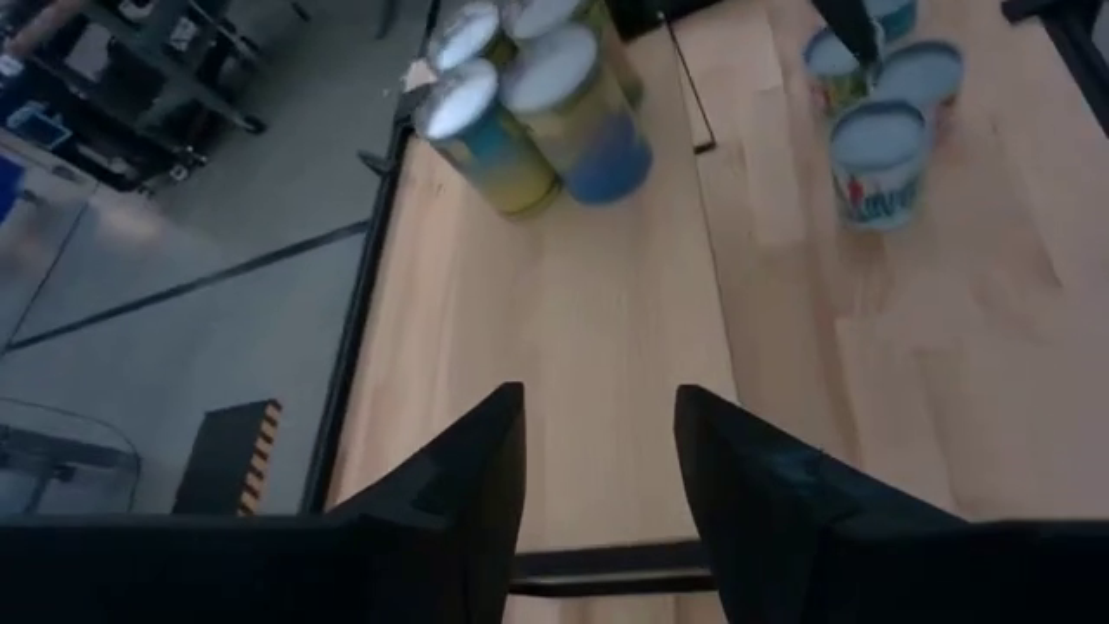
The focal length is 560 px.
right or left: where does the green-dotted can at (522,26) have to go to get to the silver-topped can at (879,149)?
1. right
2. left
1. right
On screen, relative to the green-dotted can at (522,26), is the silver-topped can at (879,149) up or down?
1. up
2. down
2. down
